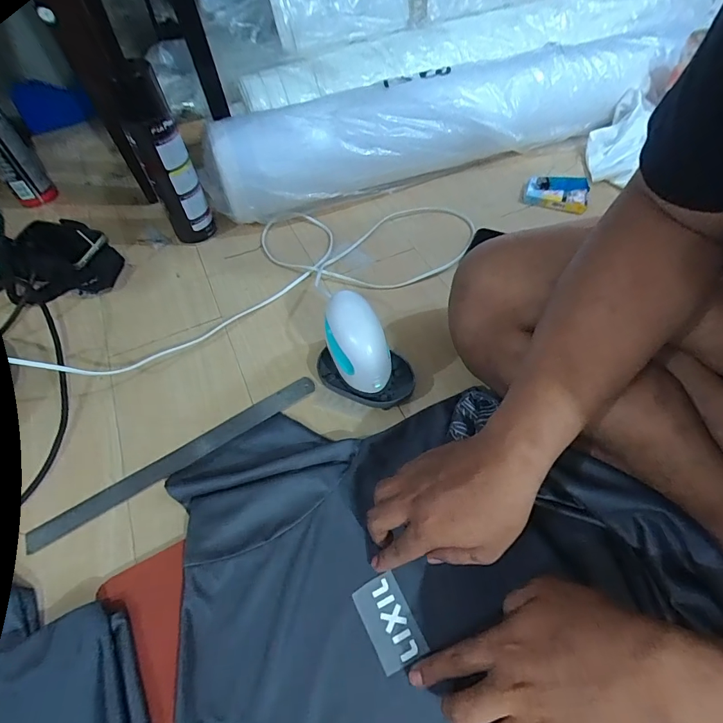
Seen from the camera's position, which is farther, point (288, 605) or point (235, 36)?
point (235, 36)

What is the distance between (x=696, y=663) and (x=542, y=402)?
166 mm

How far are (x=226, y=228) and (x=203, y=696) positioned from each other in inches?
23.76

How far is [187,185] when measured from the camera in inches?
23.19

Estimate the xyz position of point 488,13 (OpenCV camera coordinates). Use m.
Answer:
(0.233, -0.636, 0.755)

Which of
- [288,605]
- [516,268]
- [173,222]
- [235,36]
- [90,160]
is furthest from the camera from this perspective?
[90,160]

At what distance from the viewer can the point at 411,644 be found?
0.341 m

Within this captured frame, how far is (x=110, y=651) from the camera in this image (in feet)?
1.118

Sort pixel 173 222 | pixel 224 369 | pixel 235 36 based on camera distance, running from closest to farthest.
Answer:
pixel 224 369, pixel 173 222, pixel 235 36

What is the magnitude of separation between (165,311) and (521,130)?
0.656 m

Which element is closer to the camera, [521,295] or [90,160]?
[521,295]

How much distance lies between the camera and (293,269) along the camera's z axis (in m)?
0.613

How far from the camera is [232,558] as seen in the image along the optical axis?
14.91 inches

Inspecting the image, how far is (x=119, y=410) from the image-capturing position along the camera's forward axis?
1.611 ft

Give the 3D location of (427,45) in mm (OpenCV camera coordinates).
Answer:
(118, -563, 737)

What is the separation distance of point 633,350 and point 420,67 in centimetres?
63.4

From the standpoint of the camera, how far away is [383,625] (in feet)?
1.147

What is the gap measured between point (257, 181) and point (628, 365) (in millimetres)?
534

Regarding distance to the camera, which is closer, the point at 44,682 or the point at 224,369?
the point at 44,682

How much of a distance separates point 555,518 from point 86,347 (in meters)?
0.598

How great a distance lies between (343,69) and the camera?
2.329 ft

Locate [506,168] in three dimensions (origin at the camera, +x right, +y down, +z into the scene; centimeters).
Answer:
(26.8, -35.5, 76.2)

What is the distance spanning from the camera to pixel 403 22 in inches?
28.33
